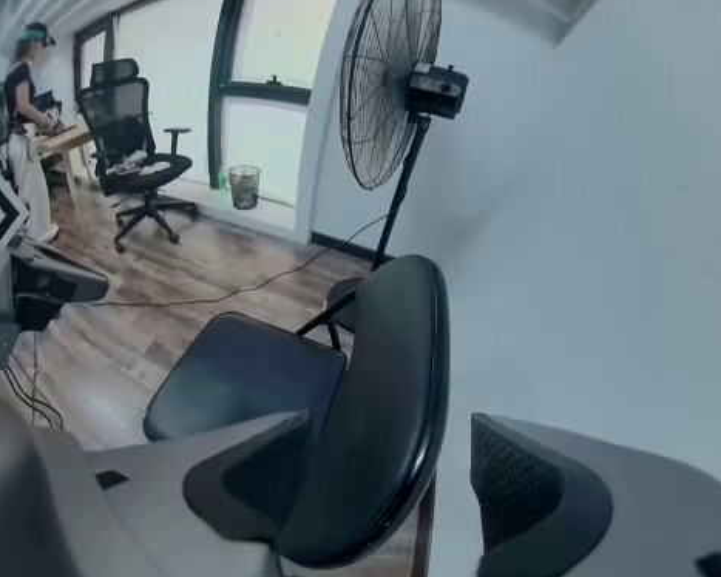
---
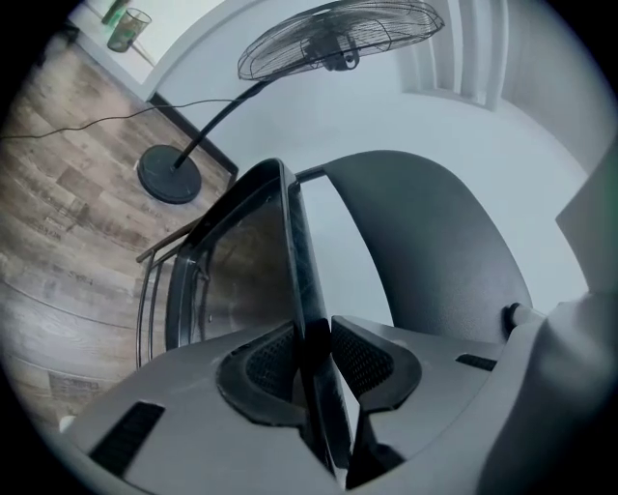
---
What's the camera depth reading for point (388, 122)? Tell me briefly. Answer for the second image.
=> Looks like 61.0cm.
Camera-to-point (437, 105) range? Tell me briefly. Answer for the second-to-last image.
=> Depth: 60.9cm.
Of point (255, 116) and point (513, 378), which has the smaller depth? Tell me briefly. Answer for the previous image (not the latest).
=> Point (513, 378), I think.
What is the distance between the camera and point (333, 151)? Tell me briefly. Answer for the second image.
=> I'd estimate 67.1cm.
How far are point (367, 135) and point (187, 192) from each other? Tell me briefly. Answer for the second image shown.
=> Roughly 103.2cm.
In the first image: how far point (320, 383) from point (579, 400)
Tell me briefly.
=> Straight line: 54.3cm.
